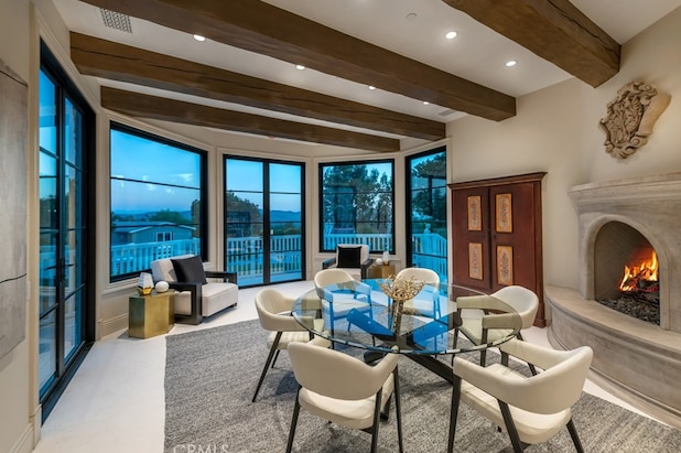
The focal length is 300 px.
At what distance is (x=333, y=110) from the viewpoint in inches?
157

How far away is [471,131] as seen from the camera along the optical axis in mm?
4689

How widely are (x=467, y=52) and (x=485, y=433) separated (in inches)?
125

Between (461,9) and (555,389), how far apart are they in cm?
221

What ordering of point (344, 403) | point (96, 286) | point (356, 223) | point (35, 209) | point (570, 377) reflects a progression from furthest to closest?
point (356, 223)
point (96, 286)
point (35, 209)
point (344, 403)
point (570, 377)

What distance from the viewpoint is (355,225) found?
6.56 m

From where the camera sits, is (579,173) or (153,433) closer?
(153,433)

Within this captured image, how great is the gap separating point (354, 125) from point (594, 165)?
2.86 meters

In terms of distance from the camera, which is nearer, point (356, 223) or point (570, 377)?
point (570, 377)

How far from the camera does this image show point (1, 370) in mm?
1555

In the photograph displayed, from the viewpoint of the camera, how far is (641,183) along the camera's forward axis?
2.31m

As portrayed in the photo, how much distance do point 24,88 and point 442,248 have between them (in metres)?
5.24

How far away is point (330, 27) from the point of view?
8.30 feet

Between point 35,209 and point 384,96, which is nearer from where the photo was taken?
point 35,209

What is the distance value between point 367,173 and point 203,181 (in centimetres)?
321

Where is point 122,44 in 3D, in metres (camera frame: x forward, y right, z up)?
(2.85, -2.03, 1.70)

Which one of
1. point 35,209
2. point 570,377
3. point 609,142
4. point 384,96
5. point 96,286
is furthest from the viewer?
point 384,96

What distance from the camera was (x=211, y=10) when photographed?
2043 mm

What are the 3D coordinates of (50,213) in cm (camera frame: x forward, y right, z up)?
(243, -229, 11)

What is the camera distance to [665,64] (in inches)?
96.7

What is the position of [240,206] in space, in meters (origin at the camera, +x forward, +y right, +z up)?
(6.03, -1.97, 0.39)

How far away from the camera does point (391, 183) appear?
6201 millimetres

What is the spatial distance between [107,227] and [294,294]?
2.93m
